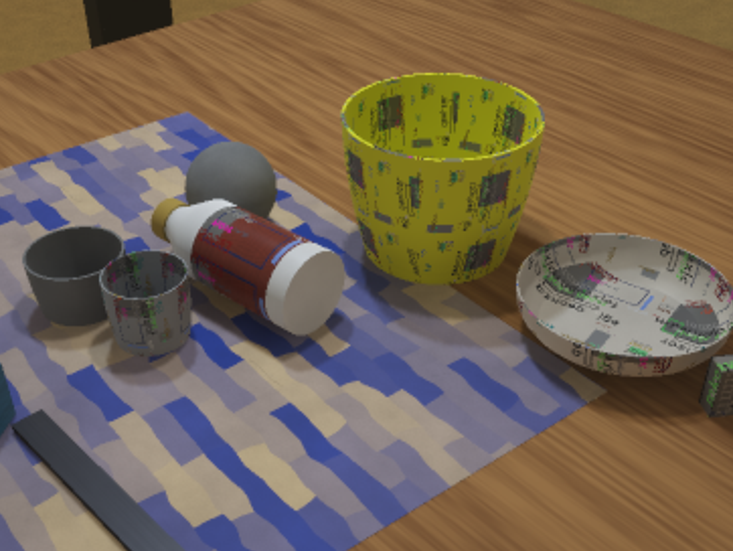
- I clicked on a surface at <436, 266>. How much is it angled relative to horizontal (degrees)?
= 77
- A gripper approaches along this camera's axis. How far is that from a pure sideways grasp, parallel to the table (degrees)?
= 34
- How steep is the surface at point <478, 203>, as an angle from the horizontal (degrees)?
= 83
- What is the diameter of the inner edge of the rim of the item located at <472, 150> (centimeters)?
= 13
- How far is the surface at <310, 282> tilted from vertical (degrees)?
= 0
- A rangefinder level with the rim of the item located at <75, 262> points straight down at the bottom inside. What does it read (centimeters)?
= 4
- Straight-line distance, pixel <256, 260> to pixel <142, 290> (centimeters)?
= 9
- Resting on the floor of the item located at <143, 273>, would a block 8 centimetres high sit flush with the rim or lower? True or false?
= False
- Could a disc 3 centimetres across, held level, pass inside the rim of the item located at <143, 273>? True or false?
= True
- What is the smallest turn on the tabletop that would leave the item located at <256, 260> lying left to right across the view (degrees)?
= 40
